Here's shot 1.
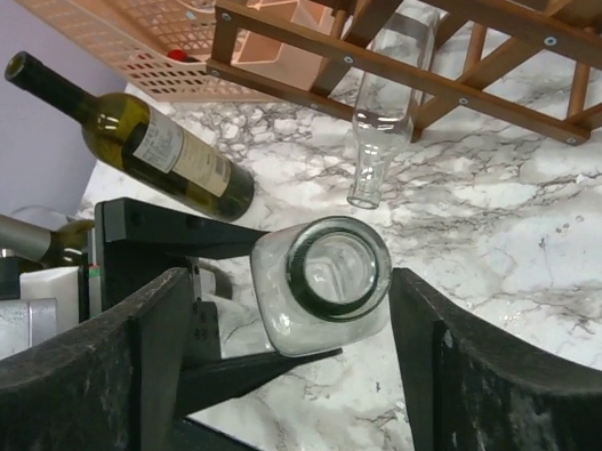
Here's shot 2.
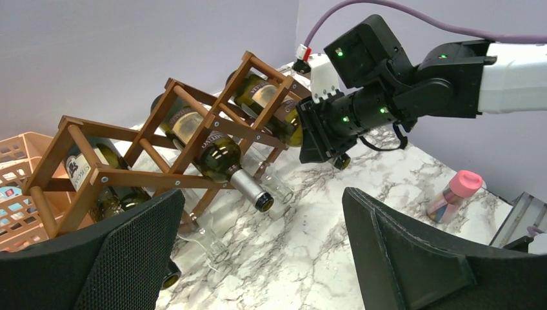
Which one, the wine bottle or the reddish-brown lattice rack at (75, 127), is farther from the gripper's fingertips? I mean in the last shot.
reddish-brown lattice rack
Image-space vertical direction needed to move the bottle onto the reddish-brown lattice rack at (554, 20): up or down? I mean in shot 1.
up
